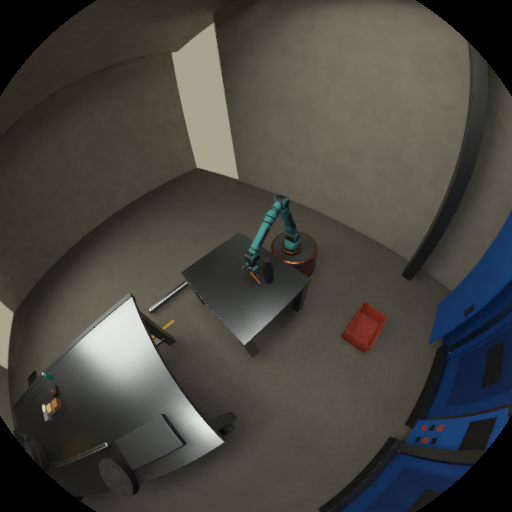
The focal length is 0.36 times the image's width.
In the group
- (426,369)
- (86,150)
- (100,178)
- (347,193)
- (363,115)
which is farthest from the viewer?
(100,178)

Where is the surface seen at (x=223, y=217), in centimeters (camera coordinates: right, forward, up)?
(-65.0, 354.4, 77.0)

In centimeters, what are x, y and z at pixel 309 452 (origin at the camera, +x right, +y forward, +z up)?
(51.6, 95.2, -189.5)

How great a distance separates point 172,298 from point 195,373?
112.2cm

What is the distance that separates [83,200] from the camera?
3.64 m

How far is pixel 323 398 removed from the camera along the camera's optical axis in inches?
53.11

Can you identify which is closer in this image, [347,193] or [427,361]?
[427,361]

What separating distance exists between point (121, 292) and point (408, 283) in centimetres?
465.3

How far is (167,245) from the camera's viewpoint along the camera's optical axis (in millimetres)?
3159

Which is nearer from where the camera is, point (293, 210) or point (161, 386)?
point (161, 386)

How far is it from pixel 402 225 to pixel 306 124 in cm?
222.8

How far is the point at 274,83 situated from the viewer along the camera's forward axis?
2129 mm

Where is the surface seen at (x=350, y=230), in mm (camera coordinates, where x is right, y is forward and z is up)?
(1696, 2944, 458)

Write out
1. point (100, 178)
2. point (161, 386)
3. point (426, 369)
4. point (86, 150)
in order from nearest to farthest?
point (161, 386)
point (426, 369)
point (86, 150)
point (100, 178)

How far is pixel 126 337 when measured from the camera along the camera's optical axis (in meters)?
1.13

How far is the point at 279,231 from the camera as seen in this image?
308.3cm

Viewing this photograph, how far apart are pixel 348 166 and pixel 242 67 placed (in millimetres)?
2867

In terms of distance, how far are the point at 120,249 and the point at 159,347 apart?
265.7cm

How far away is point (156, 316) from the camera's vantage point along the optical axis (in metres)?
2.17

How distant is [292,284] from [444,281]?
111.48 inches

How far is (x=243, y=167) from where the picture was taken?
4.23 m

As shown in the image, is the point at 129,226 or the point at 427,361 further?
the point at 129,226

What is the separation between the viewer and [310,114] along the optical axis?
2185mm
